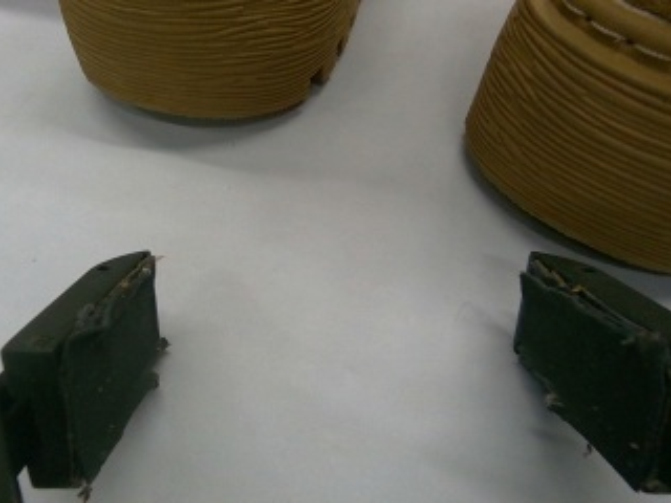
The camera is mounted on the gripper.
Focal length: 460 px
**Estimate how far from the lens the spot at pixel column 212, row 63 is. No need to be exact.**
0.12 metres

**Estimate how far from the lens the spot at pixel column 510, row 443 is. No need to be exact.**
0.10 metres

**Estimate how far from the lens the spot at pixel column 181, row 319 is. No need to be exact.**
0.10 metres

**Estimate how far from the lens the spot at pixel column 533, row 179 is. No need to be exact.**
0.11 metres

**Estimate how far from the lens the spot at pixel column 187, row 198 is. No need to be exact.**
0.12 metres

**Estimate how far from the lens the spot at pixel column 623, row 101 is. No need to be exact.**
0.09 metres

